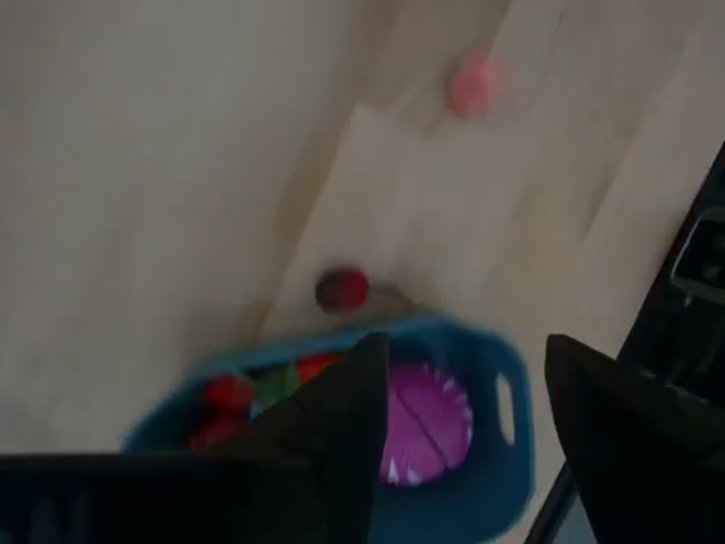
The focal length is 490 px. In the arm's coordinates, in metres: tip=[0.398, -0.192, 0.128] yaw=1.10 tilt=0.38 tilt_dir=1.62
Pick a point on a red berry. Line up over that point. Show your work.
Red berry: at (340, 287)
Where the gripper would land: (360, 279)
Error right in the image ≈ -0.010 m
Error up in the image ≈ -0.003 m
Image right, in the arm's axes = (cos(yaw), sin(yaw)) = (cos(1.10), sin(1.10)) = (0.454, 0.891)
Image up, in the arm's axes = (-sin(yaw), cos(yaw)) = (-0.891, 0.454)
Move = error right × image right + error up × image up = -0.010 × (0.454, 0.891) + (-0.003) × (-0.891, 0.454) = (-0.002, -0.010) m
New position = tip + move = (0.398, -0.192) + (-0.002, -0.010) = (0.396, -0.202) m
Length of the move = √((-0.002)² + (-0.010)²) = 0.010 m
Lined up before the move (within 0.02 m)? 0.010 < 0.02, so yes
